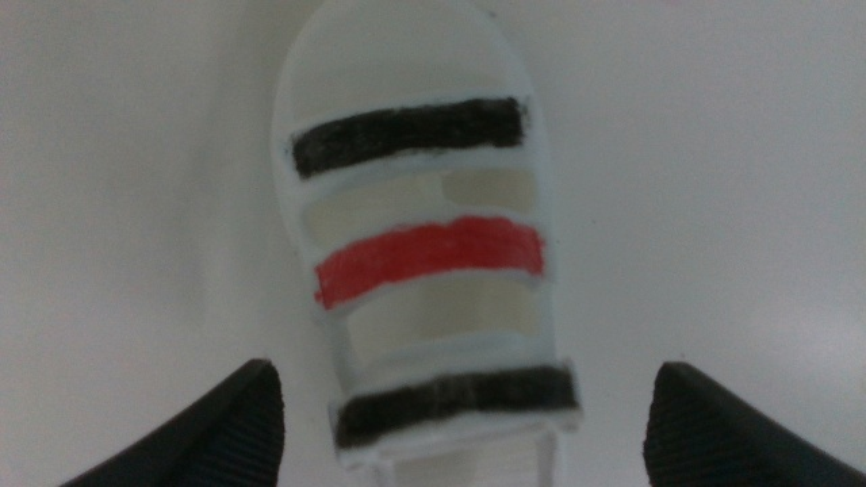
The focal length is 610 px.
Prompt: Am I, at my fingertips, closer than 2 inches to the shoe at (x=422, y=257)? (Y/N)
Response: Y.

